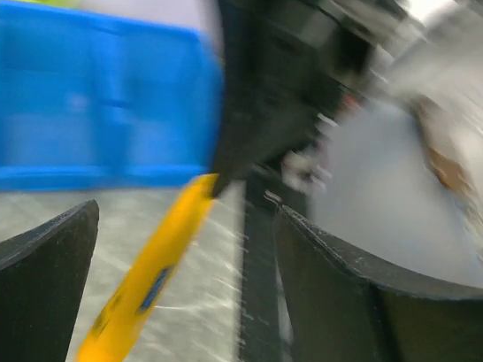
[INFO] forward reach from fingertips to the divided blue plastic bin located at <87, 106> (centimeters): 33
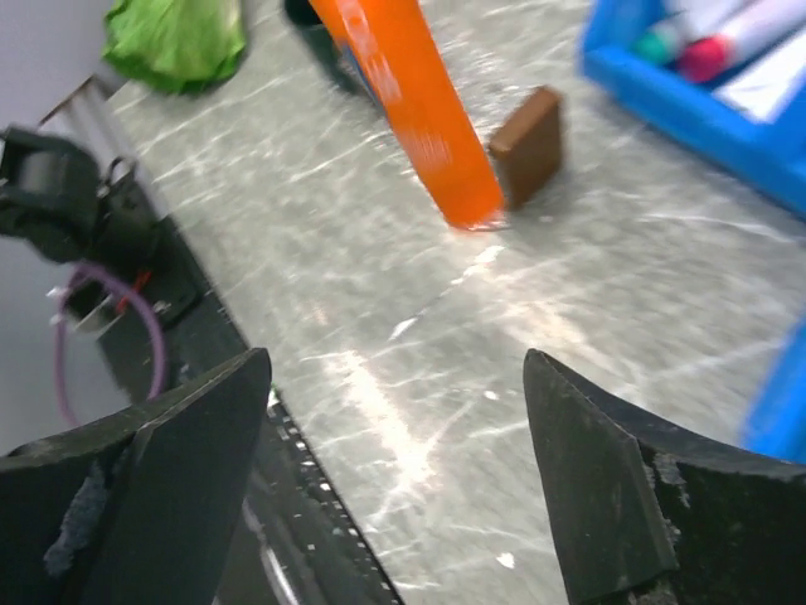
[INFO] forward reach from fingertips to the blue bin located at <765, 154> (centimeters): 18
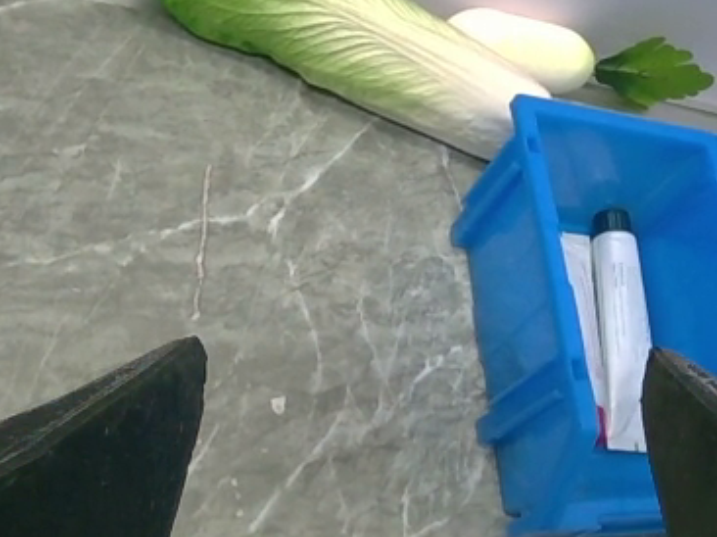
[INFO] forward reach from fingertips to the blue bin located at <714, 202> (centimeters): 27
